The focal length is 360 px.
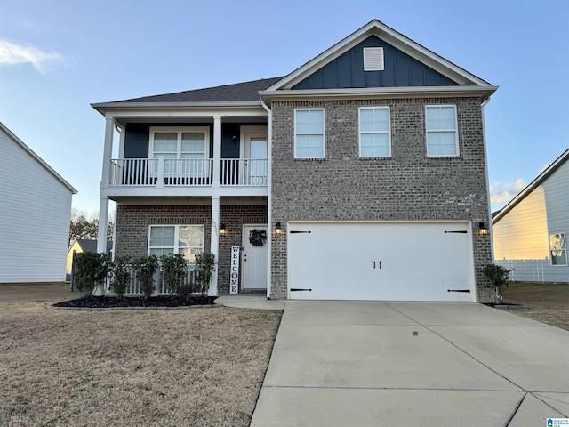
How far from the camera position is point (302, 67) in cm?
1007

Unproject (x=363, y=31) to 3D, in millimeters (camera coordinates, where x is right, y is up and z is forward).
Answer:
(2214, 5115, 10195)

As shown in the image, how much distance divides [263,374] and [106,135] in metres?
9.32

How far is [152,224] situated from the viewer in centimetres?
1175

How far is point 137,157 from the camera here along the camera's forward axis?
11914 mm

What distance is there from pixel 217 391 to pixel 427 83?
31.7 ft

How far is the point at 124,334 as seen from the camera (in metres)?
5.93

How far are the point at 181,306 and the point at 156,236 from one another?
378 centimetres

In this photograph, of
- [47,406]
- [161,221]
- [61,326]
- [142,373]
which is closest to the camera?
[47,406]

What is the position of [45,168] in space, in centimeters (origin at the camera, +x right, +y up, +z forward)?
(-1237, 233, 1878)

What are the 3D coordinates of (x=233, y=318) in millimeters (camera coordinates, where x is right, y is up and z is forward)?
(-995, -2050, 7051)

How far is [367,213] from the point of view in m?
9.66

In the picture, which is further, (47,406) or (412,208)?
(412,208)

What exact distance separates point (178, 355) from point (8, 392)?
1.81 m

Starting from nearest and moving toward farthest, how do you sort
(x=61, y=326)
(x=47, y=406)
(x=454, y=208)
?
(x=47, y=406), (x=61, y=326), (x=454, y=208)

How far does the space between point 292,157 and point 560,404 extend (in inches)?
307

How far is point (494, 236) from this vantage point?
20844mm

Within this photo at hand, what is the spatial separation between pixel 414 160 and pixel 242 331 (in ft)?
21.5

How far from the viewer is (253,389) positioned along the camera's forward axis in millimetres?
3703

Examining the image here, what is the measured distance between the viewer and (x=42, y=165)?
1853cm

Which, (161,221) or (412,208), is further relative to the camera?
(161,221)

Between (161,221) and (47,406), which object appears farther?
(161,221)

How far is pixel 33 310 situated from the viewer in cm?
847
